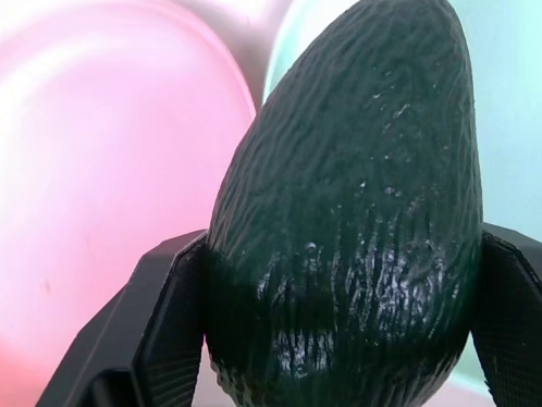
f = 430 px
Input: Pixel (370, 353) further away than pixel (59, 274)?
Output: no
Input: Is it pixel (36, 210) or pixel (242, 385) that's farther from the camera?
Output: pixel (36, 210)
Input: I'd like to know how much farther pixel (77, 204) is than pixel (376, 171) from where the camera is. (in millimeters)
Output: 149 millimetres
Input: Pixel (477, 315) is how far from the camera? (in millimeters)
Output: 86 millimetres
